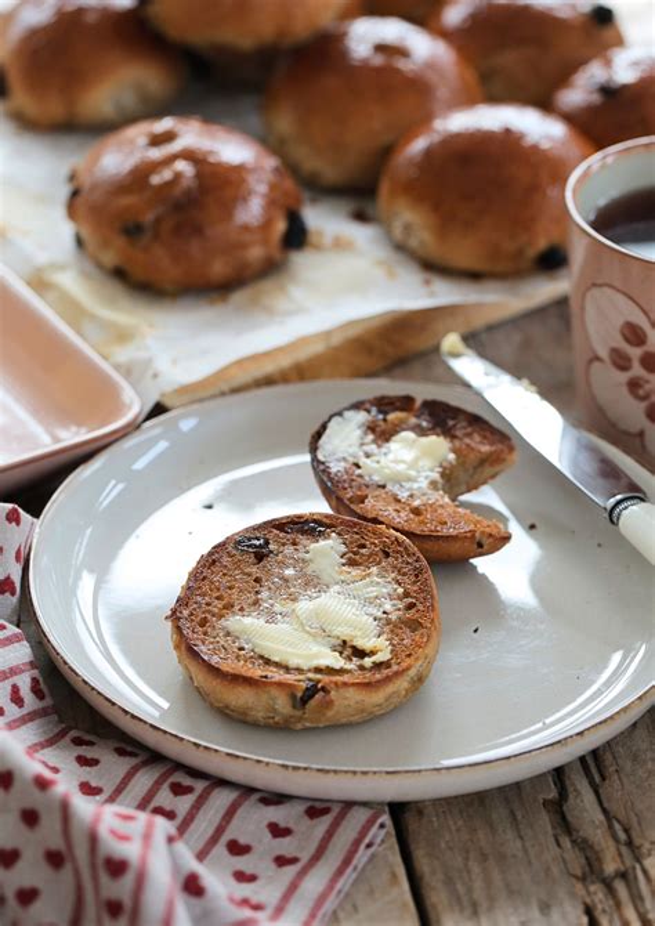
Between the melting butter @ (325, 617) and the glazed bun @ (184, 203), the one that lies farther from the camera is the glazed bun.
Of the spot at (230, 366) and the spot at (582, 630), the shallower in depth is the spot at (582, 630).
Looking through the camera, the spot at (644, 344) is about 703 mm away.
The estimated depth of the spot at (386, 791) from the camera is 573 mm.
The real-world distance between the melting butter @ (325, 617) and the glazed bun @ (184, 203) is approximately 295 mm.
